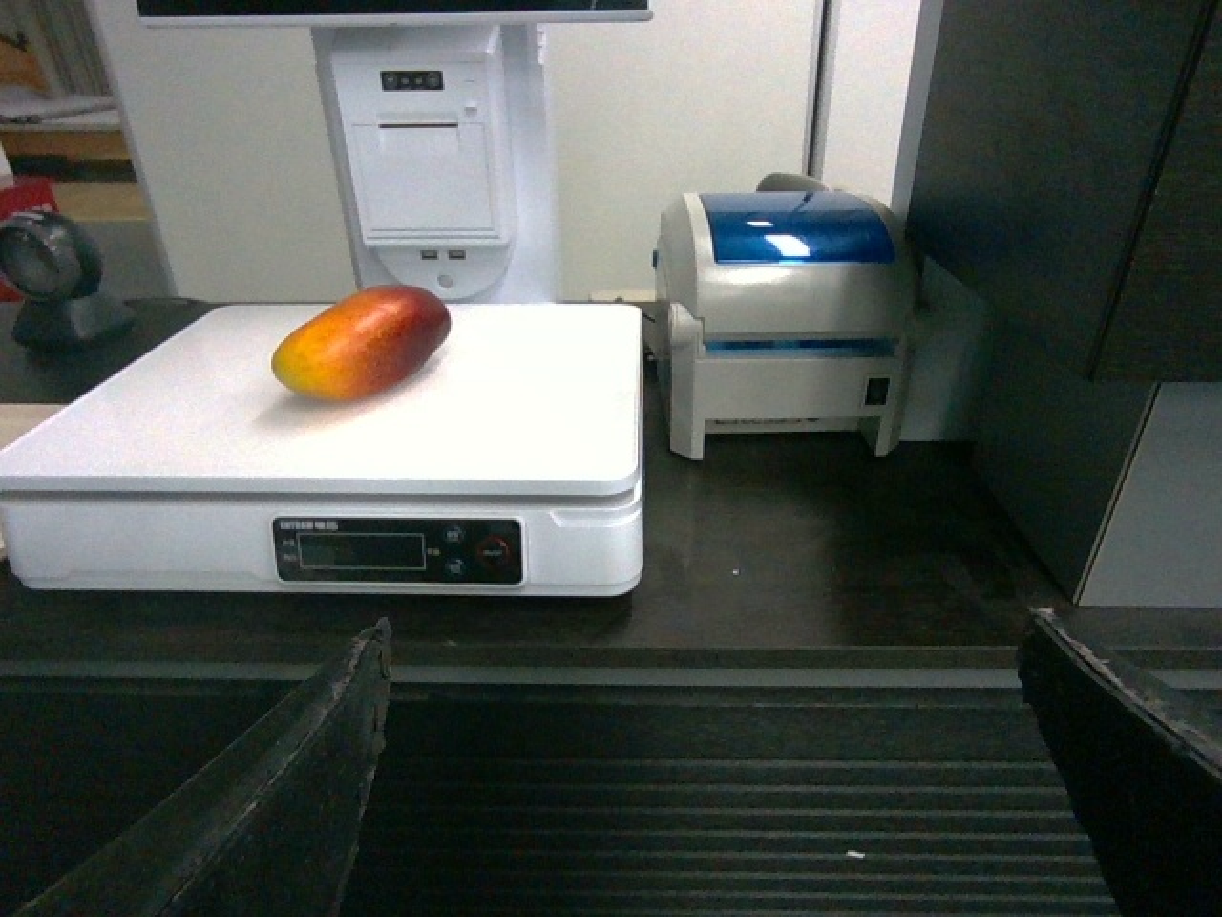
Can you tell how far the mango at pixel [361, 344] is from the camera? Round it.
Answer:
The range from the camera to the mango at pixel [361, 344] is 0.45 metres.
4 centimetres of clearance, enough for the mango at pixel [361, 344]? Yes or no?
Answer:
no
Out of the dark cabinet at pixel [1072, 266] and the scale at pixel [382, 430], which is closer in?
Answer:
Looking at the dark cabinet at pixel [1072, 266] and the scale at pixel [382, 430], what sits nearer the lens is the dark cabinet.
